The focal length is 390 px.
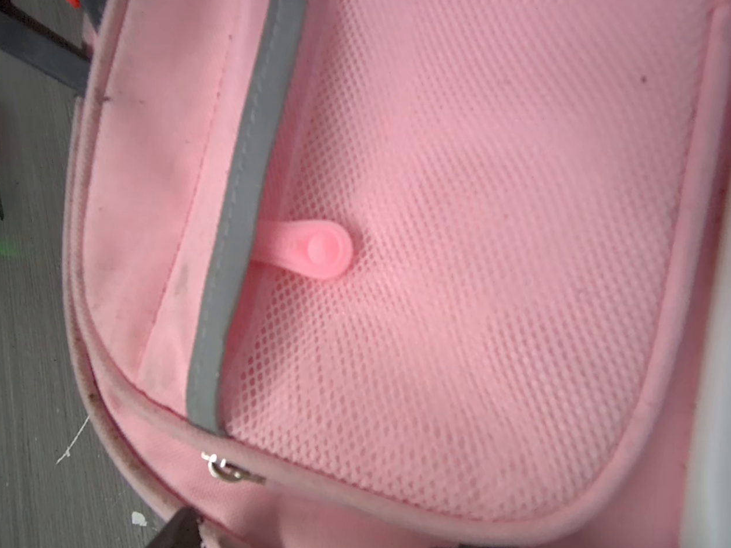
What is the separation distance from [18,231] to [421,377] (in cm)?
36.7

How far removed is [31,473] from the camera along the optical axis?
9.08 inches

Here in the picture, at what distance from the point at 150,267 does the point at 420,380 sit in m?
0.07

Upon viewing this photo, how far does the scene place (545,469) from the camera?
0.07 meters

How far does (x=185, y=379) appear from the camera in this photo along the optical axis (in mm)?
86

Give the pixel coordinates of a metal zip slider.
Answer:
(230, 471)

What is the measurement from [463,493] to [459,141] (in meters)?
0.07

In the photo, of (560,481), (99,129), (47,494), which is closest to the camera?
(560,481)

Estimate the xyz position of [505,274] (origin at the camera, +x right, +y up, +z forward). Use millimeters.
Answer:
(28, 0, 81)

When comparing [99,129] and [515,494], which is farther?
[99,129]

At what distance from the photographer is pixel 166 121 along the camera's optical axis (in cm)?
10.5

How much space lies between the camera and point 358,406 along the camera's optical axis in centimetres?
8.0

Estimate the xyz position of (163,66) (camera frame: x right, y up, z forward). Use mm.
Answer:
(-55, 53, 106)

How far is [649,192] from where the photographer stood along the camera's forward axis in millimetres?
82

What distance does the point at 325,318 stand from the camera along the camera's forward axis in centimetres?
8.5

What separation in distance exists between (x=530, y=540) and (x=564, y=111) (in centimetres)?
7.9

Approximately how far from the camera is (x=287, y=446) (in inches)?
3.14

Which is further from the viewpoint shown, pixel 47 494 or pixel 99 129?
pixel 47 494
